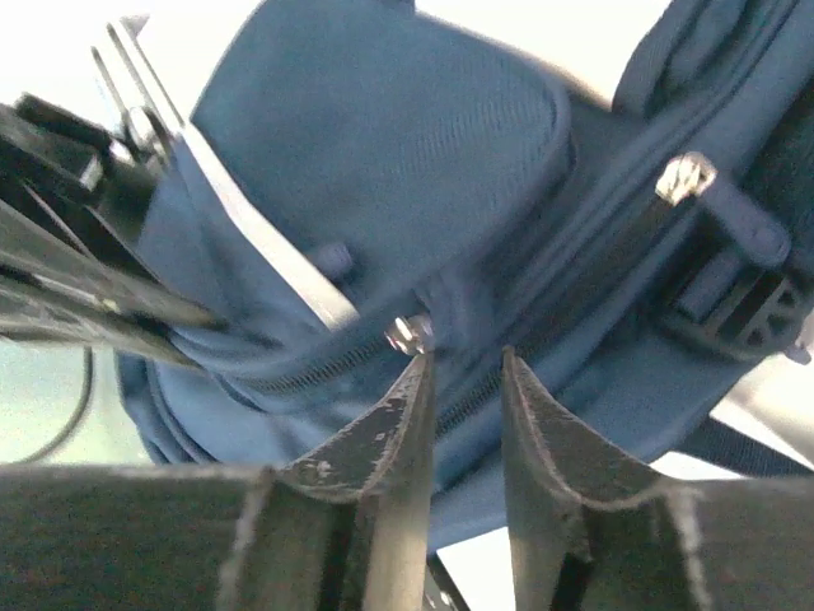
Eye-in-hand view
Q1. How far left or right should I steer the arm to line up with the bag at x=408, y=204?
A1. Measured sideways from the fingers, the position of the bag is 19 mm left.

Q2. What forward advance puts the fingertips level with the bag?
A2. Measured along the approach axis, the fingertips are short of the bag by 55 mm.

